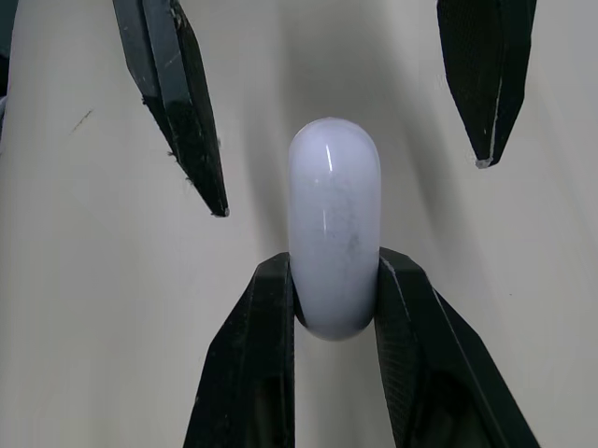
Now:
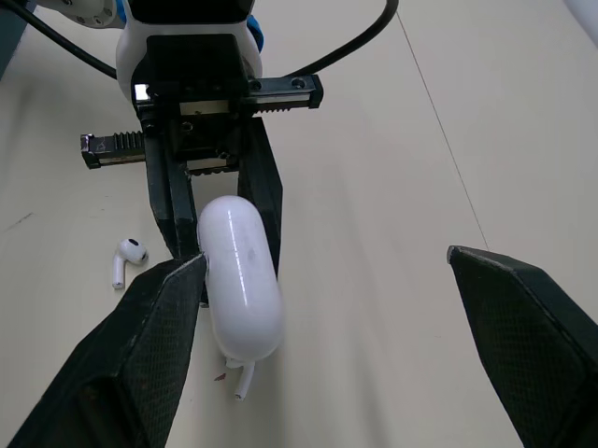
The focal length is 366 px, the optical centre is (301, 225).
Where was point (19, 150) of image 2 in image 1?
[62, 29]
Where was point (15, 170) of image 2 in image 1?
[63, 52]
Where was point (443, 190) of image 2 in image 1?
out of view
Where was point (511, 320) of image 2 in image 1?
on the gripper
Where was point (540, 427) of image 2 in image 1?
on the gripper
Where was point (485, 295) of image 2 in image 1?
on the gripper
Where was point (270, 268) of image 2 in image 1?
moved
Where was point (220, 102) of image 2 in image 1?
out of view
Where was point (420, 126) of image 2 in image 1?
out of view
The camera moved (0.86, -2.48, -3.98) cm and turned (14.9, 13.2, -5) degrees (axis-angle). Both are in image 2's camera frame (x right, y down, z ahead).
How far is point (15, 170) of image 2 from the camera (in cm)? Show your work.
Match in image 1: (63, 52)
Lens distortion: small
Corrected for the turn = (63, 52) rotated by (-14.9, -13.2, 5) degrees = (-31, 112)
Disparity in y = 112 - 170 = -58 px
Pixels from centre = 112 - 225 = -113 px
Depth = (focal length · move down - pixels from centre · move ahead) / disparity = (366 · (-2.48) - (-113) · (-3.98)) / (-58) = (-907.68 - 449.74) / (-58) = -1357.42 / (-58) = 23.4 cm
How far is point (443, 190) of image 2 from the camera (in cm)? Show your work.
Match in image 1: out of view, so can't triangulate
Estimated depth ≈ 33.7 cm
